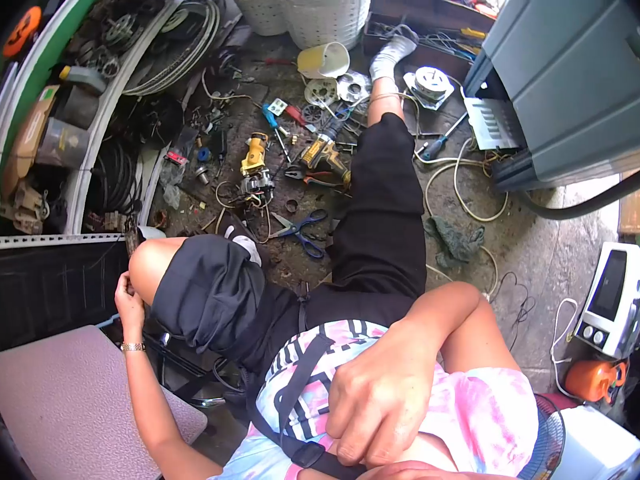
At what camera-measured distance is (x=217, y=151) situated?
0.78m

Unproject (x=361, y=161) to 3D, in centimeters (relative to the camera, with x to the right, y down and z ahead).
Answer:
(9.2, -17.5, 53.1)

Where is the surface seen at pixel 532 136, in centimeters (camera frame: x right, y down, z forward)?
(50.8, -25.4, 38.9)

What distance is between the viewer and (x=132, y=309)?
34.9 centimetres

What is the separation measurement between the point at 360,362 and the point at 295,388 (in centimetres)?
9.4

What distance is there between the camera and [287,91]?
30.35 inches

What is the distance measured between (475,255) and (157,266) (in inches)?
32.89

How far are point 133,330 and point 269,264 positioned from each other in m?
0.49

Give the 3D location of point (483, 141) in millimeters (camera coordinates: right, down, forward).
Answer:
(481, -293, 571)

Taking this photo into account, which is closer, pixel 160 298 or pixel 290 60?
pixel 160 298

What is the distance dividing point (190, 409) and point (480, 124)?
46.08 inches

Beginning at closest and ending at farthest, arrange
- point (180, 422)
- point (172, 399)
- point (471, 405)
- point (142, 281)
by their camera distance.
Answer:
point (471, 405) < point (142, 281) < point (180, 422) < point (172, 399)

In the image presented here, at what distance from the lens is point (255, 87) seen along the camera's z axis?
0.78 meters

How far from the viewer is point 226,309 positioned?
384 millimetres

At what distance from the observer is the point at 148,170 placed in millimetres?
793

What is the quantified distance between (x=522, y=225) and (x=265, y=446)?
36.75 inches

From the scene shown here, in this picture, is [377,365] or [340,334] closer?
[377,365]

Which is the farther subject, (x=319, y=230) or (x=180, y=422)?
(x=319, y=230)

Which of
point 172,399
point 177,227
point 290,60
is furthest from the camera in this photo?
point 177,227

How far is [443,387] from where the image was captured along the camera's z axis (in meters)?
0.19

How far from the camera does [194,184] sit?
2.704 feet

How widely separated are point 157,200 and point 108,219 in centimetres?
24.0

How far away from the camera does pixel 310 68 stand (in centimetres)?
70.5
